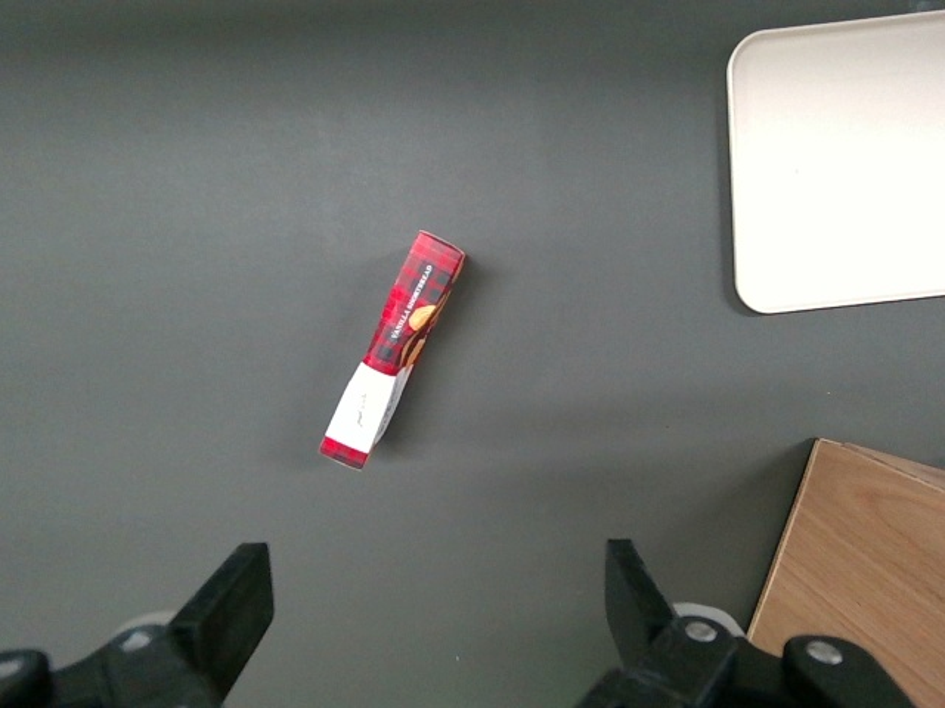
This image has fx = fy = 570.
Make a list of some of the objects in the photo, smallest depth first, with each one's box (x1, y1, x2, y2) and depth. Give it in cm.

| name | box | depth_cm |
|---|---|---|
| red snack box | [320, 232, 465, 469] | 46.4 |
| wooden box | [749, 440, 945, 708] | 50.1 |
| white tray | [728, 10, 945, 313] | 55.0 |

